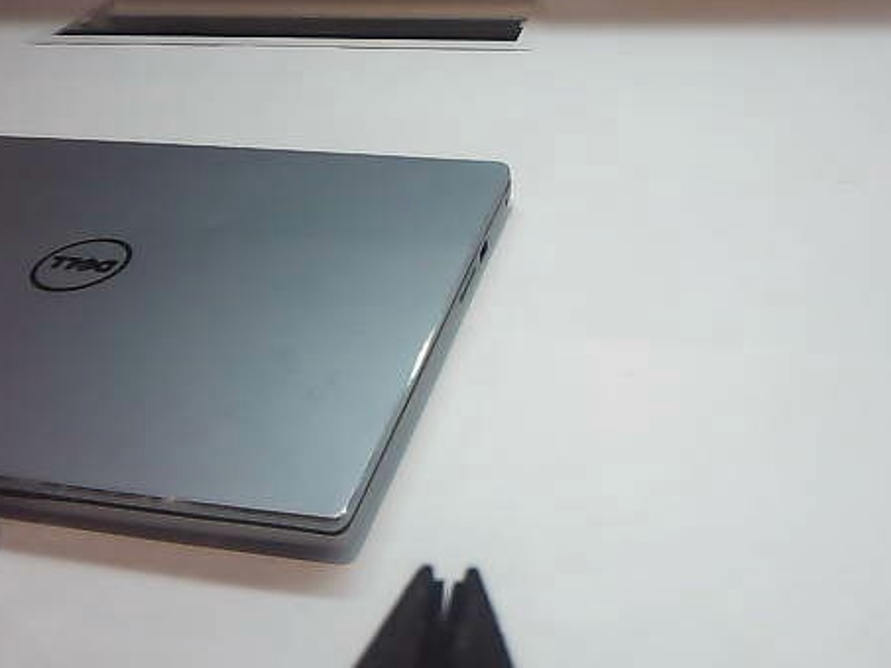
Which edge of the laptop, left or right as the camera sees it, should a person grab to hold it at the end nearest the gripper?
right
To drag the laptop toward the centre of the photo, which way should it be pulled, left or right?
right
